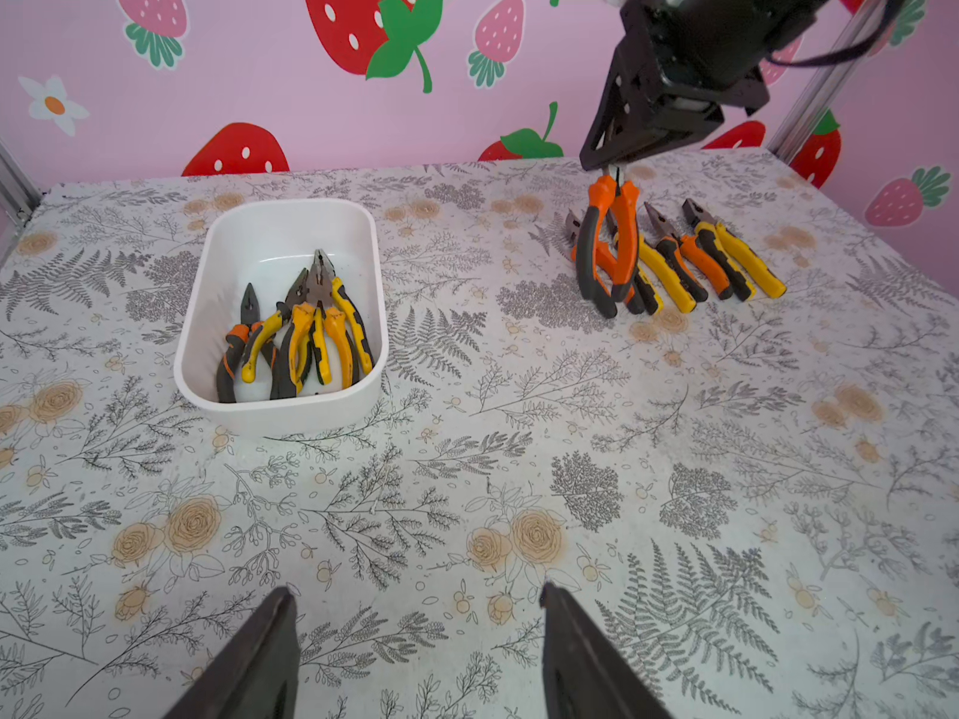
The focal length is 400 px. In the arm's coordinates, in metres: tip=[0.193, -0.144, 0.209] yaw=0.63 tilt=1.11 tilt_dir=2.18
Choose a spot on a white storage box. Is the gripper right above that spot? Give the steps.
White storage box: at (262, 241)
Going straight down, the gripper lands at: (415, 659)
Gap right in the picture ≈ -0.169 m
Gap up in the picture ≈ 0.340 m
Picture right, in the arm's axes = (cos(yaw), sin(yaw)) = (cos(0.63), sin(0.63)) = (0.808, 0.589)
Picture up, in the arm's axes = (-sin(yaw), cos(yaw)) = (-0.589, 0.808)
Move = gap right · picture right + gap up · picture up = -0.169 · (0.808, 0.589) + 0.340 · (-0.589, 0.808) = (-0.337, 0.175) m
Goal = tip + move = (0.193, -0.144) + (-0.337, 0.175) = (-0.144, 0.031) m
Distance to move = √((-0.337)² + 0.175²) = 0.380 m
Lined up (within 0.02 m)? 0.380 ≥ 0.02, so no
